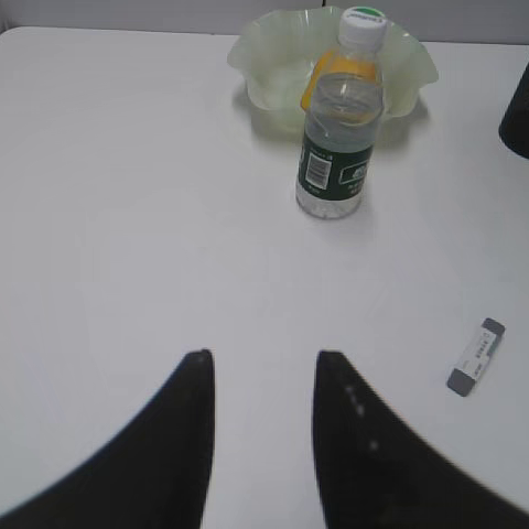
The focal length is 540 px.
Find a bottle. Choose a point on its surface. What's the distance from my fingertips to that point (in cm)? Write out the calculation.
Where the fingertips would meet: at (263, 405), depth: about 12.0 cm
Bottle: at (345, 90), depth: about 39.5 cm
Forward = object depth - fingertip depth = 39.5 - 12.0 = 27.5 cm
Right of the fingertips: about 6.6 cm
Down from the fingertips: about -14.7 cm
Total distance = sqrt(forward^2 + right^2 + down^2) = sqrt(27.5^2 + 6.6^2 + (-14.7)^2) = 31.9 cm
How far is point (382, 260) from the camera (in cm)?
44.7
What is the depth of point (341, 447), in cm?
9.1
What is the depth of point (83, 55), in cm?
63.6
